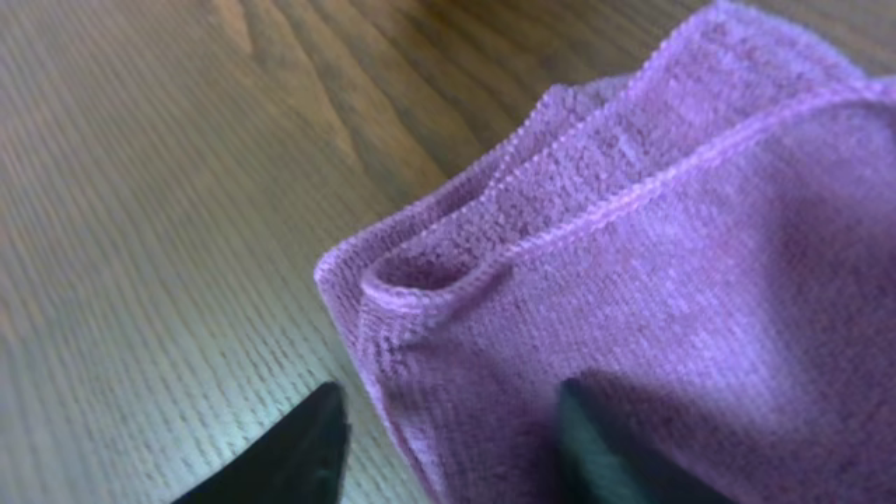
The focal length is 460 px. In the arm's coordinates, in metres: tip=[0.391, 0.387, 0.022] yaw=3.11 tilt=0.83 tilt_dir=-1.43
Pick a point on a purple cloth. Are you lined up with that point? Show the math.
Purple cloth: pixel (651, 256)
Where the gripper would land if lowered vertically: (448, 417)
Offset right in the picture ≈ 0.049 m
Offset up in the picture ≈ 0.036 m
Picture right, in the arm's axes = (cos(yaw), sin(yaw)) = (cos(3.11), sin(3.11)) = (-1.000, 0.032)
Picture up, in the arm's axes = (-sin(yaw), cos(yaw)) = (-0.032, -1.000)
Move = offset right · picture right + offset up · picture up = 0.049 · (-1.000, 0.032) + 0.036 · (-0.032, -1.000) = (-0.050, -0.034) m
Target = tip + move = (0.391, 0.387) + (-0.050, -0.034) = (0.341, 0.353) m
Length of the move = √((-0.050)² + (-0.034)²) = 0.060 m
Lined up (within 0.02 m)? 0.060 ≥ 0.02, so no
